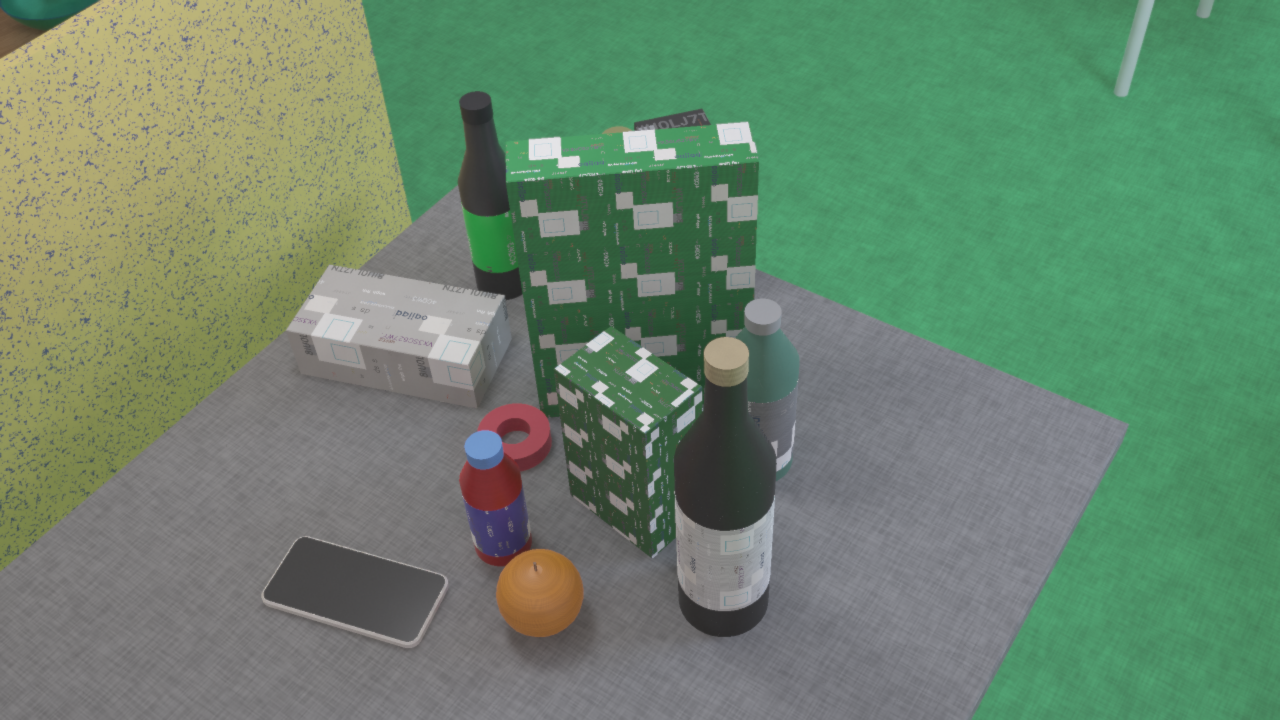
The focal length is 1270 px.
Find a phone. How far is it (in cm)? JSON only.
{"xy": [356, 591], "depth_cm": 108.2}
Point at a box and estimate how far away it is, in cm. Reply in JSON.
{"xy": [625, 435], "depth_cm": 100.4}
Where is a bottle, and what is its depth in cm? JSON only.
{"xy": [487, 200], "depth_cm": 123.3}
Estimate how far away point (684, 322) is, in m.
1.137
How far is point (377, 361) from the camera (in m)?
1.219
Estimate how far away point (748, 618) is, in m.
1.035
